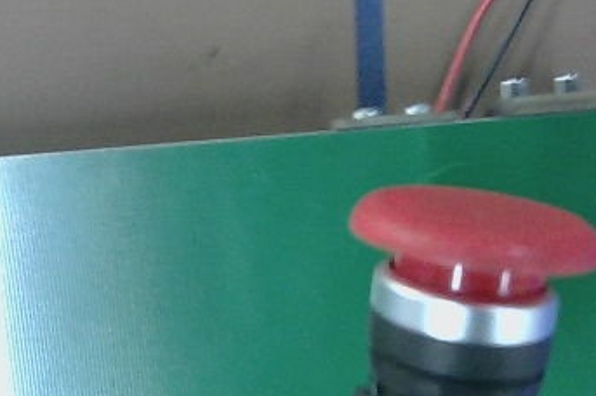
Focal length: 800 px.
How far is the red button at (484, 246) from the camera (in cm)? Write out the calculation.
True size: about 4.3 cm
Endpoints: (352, 220), (593, 269)
Size in pixels = sqrt((593 - 352)^2 + (269 - 220)^2) = 246 px
Depth = focal length * true size / size in pixels = 800 * 4.3 / 246 = 14.0 cm
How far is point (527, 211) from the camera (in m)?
0.14
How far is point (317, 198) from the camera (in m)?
0.22
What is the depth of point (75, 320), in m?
0.22
